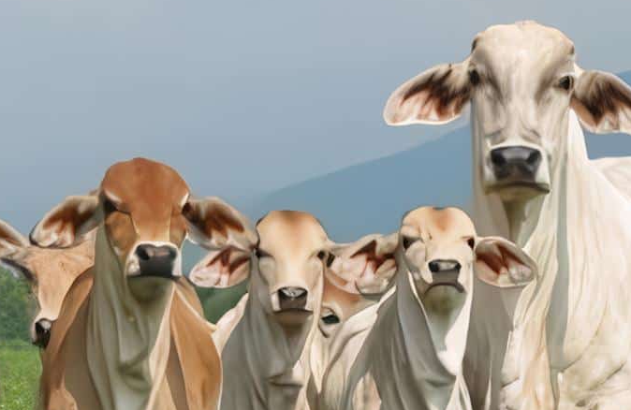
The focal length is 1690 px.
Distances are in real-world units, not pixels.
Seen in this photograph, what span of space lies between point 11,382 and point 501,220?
12749 millimetres

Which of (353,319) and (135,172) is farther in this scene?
(353,319)

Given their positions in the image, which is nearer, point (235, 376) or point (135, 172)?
point (135, 172)

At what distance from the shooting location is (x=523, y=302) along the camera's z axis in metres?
7.47

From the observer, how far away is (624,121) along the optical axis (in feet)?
25.5

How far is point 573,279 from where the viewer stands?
7697mm

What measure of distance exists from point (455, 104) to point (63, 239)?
6.53 feet

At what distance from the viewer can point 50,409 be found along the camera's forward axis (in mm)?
6806

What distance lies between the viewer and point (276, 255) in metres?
7.26

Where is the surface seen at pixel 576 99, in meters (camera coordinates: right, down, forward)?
(1.19, -0.48, 7.76)

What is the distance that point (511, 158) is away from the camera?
698 cm

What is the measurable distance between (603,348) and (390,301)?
1.02 meters

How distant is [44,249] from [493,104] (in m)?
2.47

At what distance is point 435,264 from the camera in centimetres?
694

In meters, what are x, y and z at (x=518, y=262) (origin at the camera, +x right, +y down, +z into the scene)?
(0.86, 0.24, 7.20)

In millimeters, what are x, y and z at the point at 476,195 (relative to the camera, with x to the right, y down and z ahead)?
(715, -43, 7531)

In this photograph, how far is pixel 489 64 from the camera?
724 cm

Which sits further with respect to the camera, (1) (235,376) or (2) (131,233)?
(1) (235,376)

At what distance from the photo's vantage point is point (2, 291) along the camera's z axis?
1959cm

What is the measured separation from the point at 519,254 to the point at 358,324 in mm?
1268

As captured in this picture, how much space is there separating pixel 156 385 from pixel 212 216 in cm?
71
